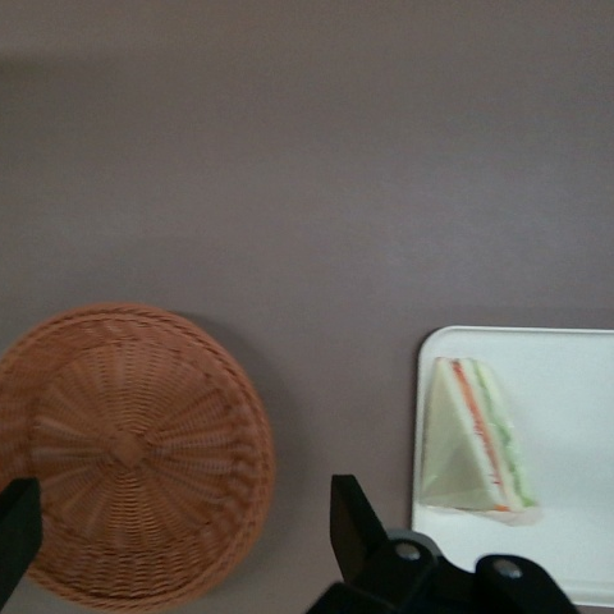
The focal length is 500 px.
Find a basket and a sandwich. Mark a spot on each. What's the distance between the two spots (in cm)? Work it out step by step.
Basket: pixel (115, 403), depth: about 50.3 cm
Sandwich: pixel (473, 472), depth: about 40.5 cm
Gap in the image plane: about 32.2 cm
Depth gap = 50.3 - 40.5 = 9.8 cm
Total distance = sqrt(gap in the image plane^2 + depth gap^2) = sqrt(32.2^2 + 9.8^2) = 33.7 cm
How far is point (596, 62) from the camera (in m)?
0.464
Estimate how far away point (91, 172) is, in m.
0.510
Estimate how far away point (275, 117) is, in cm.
49.2
